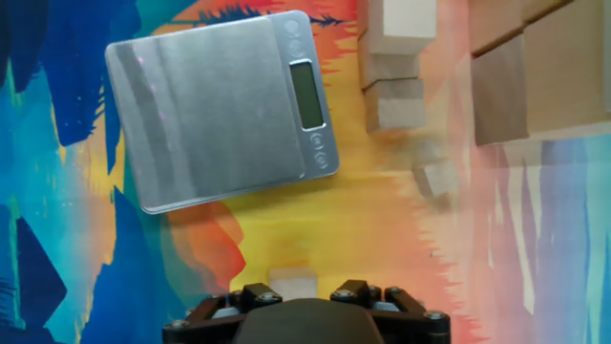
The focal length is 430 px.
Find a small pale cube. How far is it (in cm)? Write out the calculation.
Pixel: (402, 32)
Opposite edges: (368, 27), (435, 27)
Apparent size = 435 − 368 = 67 px
True size ≈ 3.9 cm
Distance from the camera = focal length × true size ÷ apparent size = 430 × 3.9 ÷ 67 = 25.0 cm
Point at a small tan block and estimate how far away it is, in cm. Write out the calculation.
Pixel: (435, 176)
Opposite edges: (417, 184), (455, 171)
Apparent size = √((455 − 417)² + (184 − 171)²) = 40 px
True size ≈ 2.6 cm
Distance from the camera = focal length × true size ÷ apparent size = 430 × 2.6 ÷ 40 = 27.9 cm
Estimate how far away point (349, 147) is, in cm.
29.3
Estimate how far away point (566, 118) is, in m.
0.21
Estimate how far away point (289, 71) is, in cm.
27.5
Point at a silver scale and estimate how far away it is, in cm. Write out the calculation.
Pixel: (217, 84)
Opposite edges: (124, 130), (323, 86)
Apparent size = √((323 − 124)² + (130 − 86)²) = 204 px
True size ≈ 12.6 cm
Distance from the camera = focal length × true size ÷ apparent size = 430 × 12.6 ÷ 204 = 26.6 cm
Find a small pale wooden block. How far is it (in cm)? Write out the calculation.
Pixel: (395, 96)
Opposite edges: (367, 106), (423, 102)
Apparent size = √((423 − 367)² + (106 − 102)²) = 56 px
True size ≈ 3.5 cm
Distance from the camera = focal length × true size ÷ apparent size = 430 × 3.5 ÷ 56 = 26.9 cm
